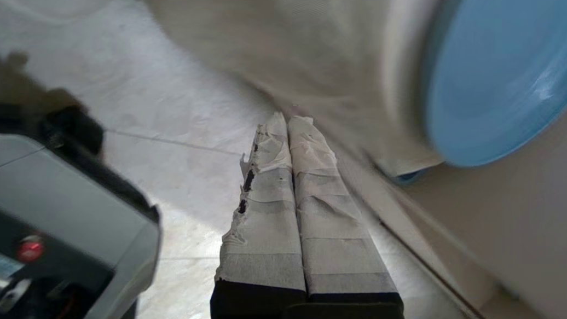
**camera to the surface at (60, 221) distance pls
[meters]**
Along the camera's viewing axis, the surface at (60, 221) is 0.425 meters out.

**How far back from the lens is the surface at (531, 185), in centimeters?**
The range from the camera to the surface at (531, 185) is 31.4 centimeters.

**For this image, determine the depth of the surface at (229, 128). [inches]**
Along the camera's viewing axis, the surface at (229, 128) is 30.9 inches out.

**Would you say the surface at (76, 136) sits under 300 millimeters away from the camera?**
No.

